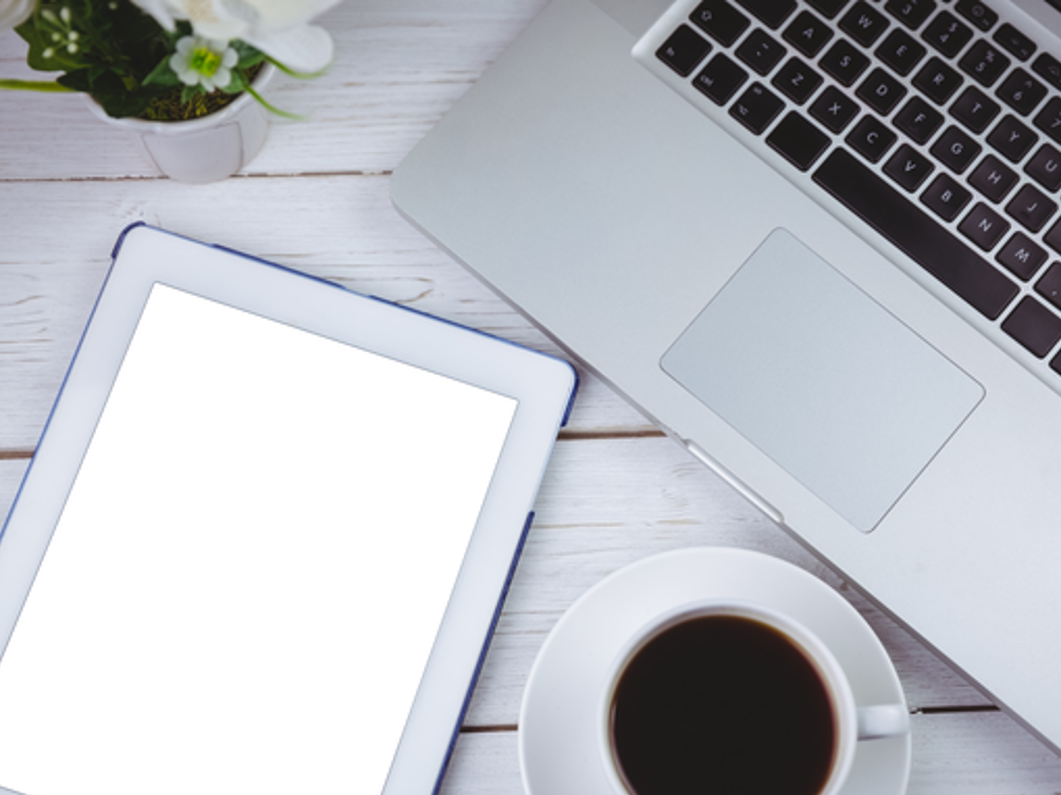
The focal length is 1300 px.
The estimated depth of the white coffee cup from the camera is 49.2cm.
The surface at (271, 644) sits 49.8cm from the camera.
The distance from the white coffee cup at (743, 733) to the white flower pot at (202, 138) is 30.8cm.
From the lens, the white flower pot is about 50.2cm away.
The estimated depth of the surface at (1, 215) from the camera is 54.1cm.
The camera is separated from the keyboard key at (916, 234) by 50.0cm.
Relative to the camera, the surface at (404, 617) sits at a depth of 49.8cm.
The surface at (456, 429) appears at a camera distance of 50.6cm.
